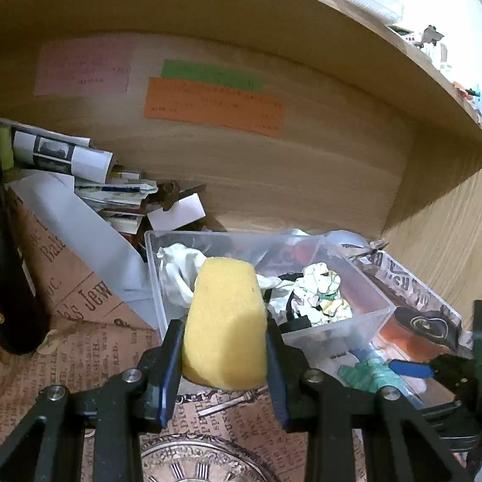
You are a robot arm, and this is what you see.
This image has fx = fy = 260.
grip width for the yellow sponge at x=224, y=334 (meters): 0.033
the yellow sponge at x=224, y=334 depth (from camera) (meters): 0.099
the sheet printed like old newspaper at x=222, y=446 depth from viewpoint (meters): 0.170
